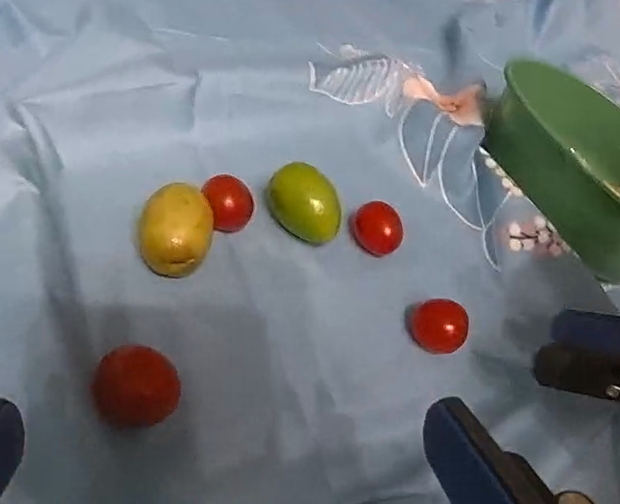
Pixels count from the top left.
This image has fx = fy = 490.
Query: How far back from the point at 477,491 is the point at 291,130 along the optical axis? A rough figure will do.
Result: approx. 22 cm
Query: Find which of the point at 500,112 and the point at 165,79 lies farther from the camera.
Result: the point at 500,112
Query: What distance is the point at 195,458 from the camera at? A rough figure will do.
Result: approx. 16 cm
